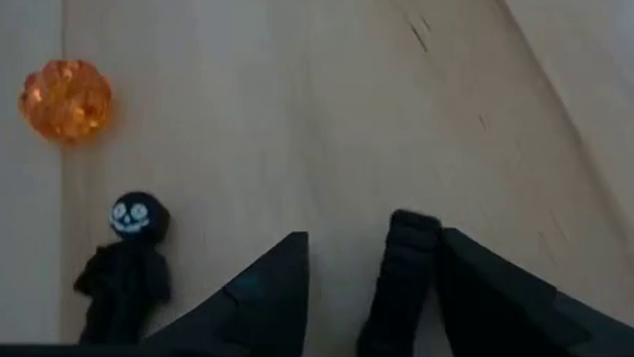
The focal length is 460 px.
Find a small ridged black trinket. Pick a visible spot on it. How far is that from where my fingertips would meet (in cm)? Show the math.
Where the fingertips would meet: at (367, 251), depth: about 10.9 cm
Small ridged black trinket: at (402, 289), depth: about 9.9 cm
Ahead = object depth - fingertip depth = 9.9 - 10.9 = -1.0 cm
Right of the fingertips: about 0.6 cm
Down from the fingertips: about 0.7 cm
Total distance = sqrt(ahead^2 + right^2 + down^2) = sqrt((-1.0)^2 + 0.6^2 + 0.7^2) = 1.4 cm
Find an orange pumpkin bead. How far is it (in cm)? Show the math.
Pixel: (66, 99)
Edges: (34, 130), (98, 72)
Size in pixels = sqrt((98 - 34)^2 + (130 - 72)^2) = 86 px
True size: about 2.2 cm
Distance from the camera = focal length * true size / size in pixels = 460 * 2.2 / 86 = 11.8 cm
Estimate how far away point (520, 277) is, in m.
0.08
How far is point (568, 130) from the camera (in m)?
0.12
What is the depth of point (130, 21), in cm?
14.3
